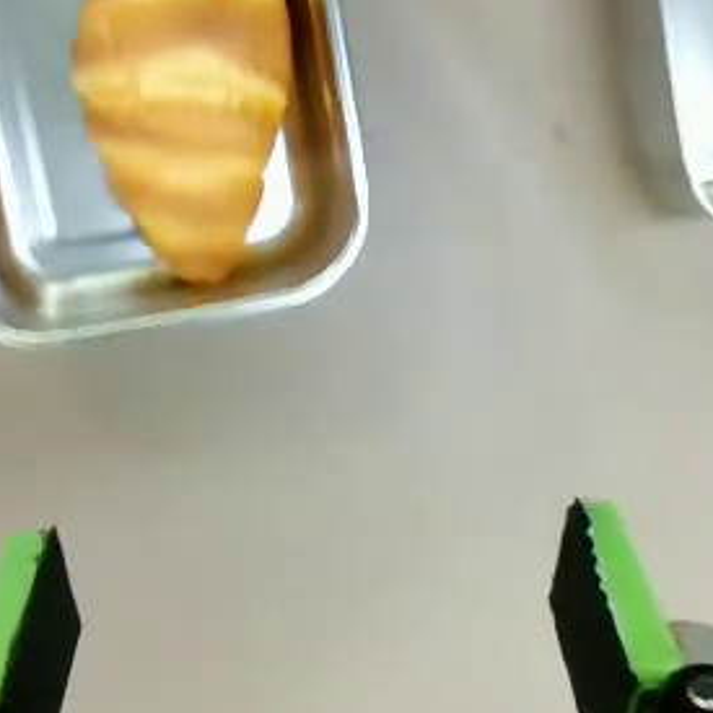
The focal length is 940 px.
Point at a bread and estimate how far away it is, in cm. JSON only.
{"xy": [180, 55], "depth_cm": 27.0}
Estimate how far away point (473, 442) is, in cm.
34.9
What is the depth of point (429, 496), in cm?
35.0
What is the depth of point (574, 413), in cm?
35.1
